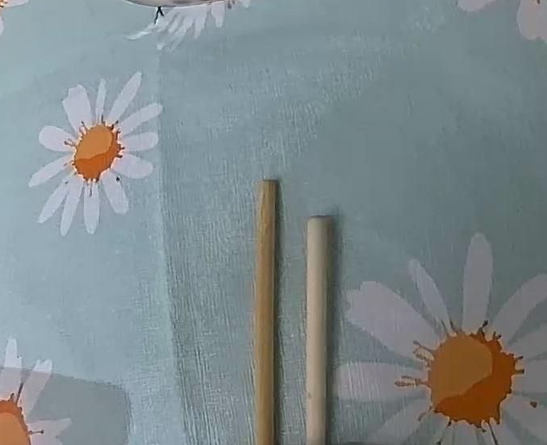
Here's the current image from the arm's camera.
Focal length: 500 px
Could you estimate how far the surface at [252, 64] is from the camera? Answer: 5.8in
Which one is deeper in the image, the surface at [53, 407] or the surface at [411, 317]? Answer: The surface at [53, 407]
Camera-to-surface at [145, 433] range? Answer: 5.2in
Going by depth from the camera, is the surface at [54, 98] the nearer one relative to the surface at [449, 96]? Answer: No
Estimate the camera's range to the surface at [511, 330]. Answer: 4.3in
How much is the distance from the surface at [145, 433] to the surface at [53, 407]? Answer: 1.5in
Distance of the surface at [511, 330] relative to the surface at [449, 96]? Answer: 2.5in
